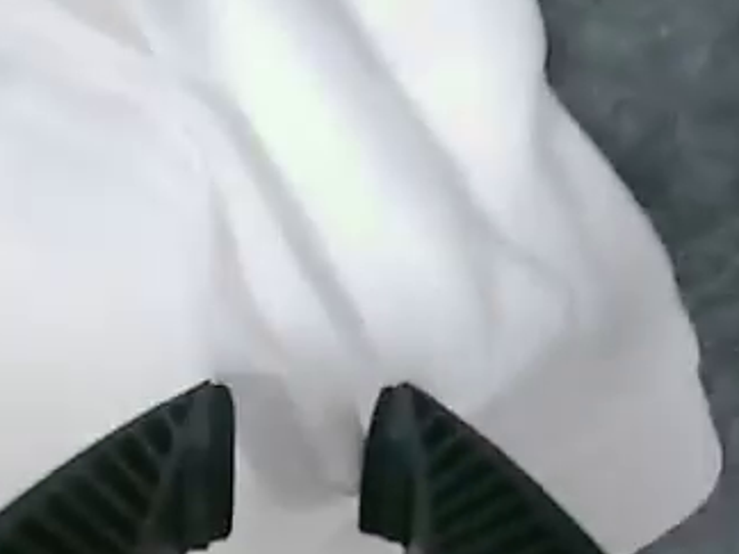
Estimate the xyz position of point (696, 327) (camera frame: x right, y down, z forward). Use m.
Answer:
(0.059, 0.009, 0.196)

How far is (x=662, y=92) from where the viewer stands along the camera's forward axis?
176 millimetres

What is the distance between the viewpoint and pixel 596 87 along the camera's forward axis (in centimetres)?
17.2

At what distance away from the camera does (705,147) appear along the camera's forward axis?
0.598 ft

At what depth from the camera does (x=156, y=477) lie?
113 mm

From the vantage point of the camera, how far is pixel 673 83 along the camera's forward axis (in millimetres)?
176

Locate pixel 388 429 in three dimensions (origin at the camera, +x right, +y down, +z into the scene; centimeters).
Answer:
(0.2, 1.8, 12.5)

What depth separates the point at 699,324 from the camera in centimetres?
19.6

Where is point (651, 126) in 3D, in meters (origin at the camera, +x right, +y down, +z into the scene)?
(0.047, -0.025, 0.178)

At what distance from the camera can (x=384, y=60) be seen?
5.55 inches

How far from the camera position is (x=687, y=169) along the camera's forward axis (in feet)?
0.60

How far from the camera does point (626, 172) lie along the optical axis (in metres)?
0.18
